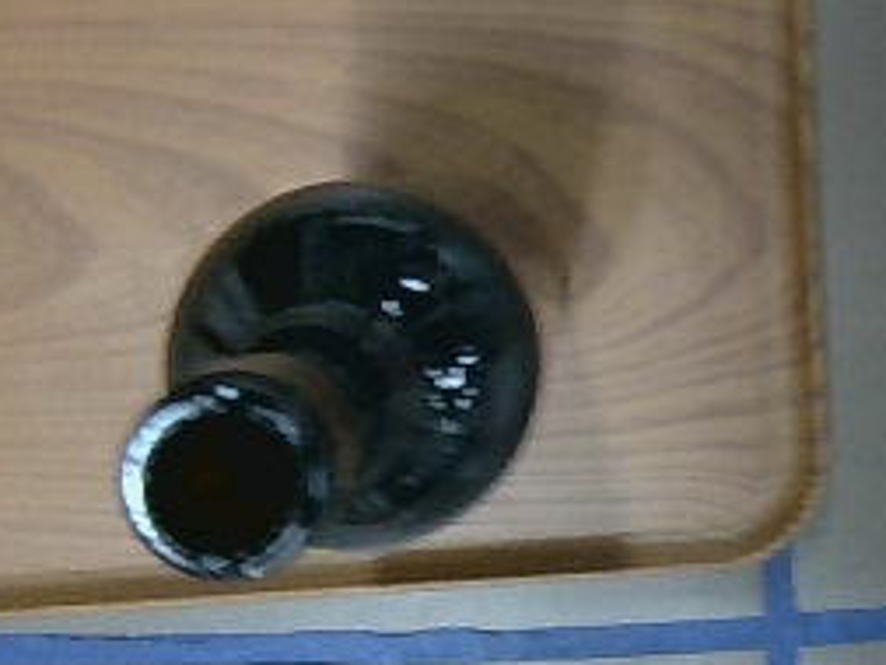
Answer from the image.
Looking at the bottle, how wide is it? 3.2 in
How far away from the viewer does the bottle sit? 13.5 in
